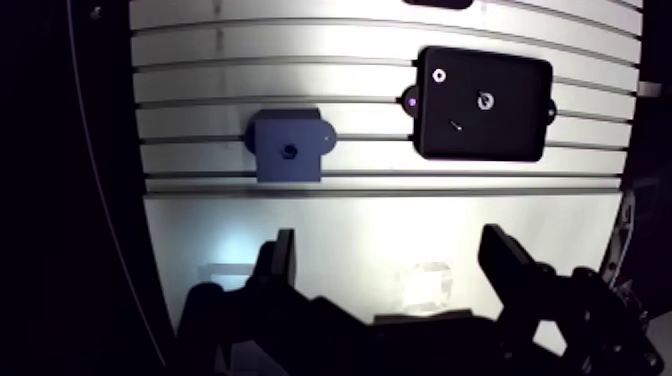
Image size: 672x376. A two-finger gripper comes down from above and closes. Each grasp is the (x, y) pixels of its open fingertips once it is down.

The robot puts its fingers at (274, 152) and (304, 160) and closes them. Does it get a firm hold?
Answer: No

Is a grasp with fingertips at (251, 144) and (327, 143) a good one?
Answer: Yes

